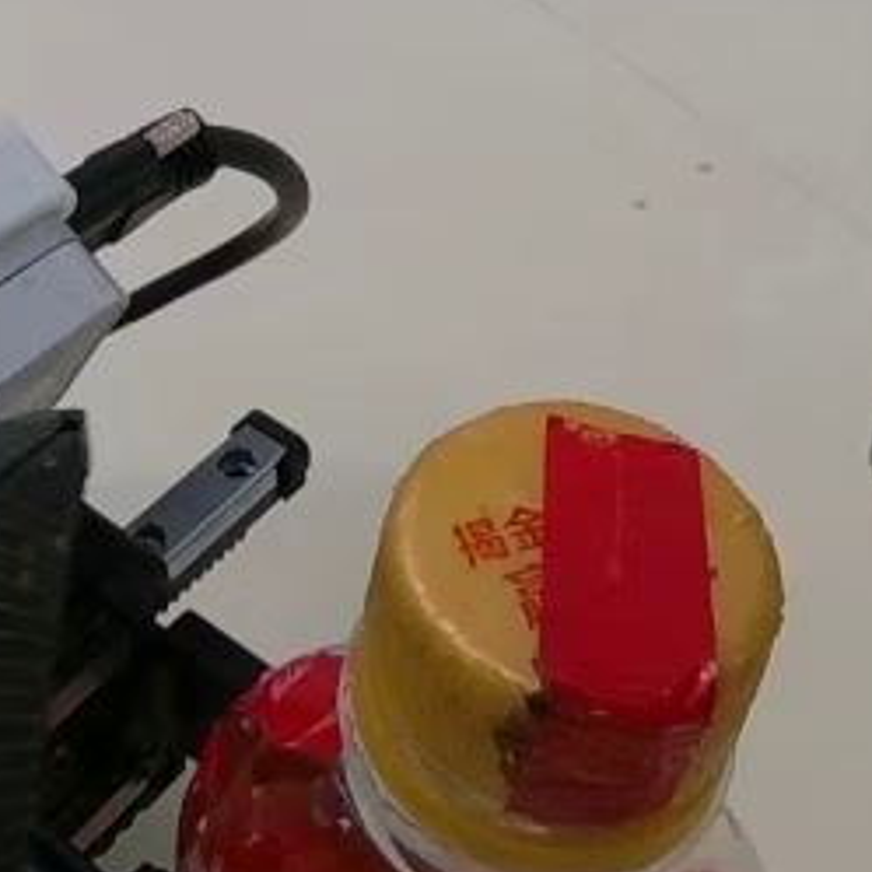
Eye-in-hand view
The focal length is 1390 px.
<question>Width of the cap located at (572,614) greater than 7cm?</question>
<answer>nope</answer>
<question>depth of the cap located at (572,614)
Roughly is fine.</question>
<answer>10cm</answer>
